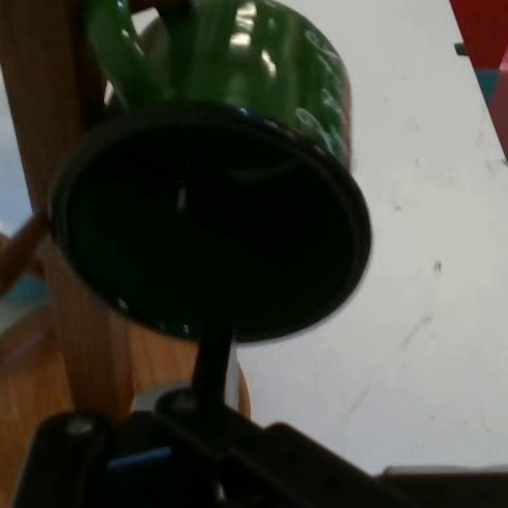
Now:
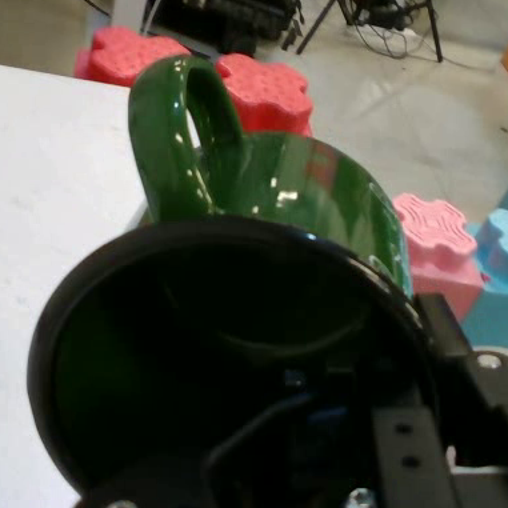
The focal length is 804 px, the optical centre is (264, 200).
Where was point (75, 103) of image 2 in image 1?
out of view
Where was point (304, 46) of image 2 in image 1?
out of view
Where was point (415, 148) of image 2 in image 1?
out of view
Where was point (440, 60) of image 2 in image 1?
out of view
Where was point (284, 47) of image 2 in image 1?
out of view
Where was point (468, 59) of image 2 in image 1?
out of view
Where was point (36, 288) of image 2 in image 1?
hidden
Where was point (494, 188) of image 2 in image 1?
out of view
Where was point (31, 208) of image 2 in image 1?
hidden
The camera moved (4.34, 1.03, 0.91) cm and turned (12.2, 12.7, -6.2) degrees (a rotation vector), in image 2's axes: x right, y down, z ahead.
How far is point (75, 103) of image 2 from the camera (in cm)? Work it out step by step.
In image 1: out of view, so can't triangulate
Depth ≈ 75.4 cm
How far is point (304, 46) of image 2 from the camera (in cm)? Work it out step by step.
In image 1: out of view, so can't triangulate
Depth ≈ 220.3 cm
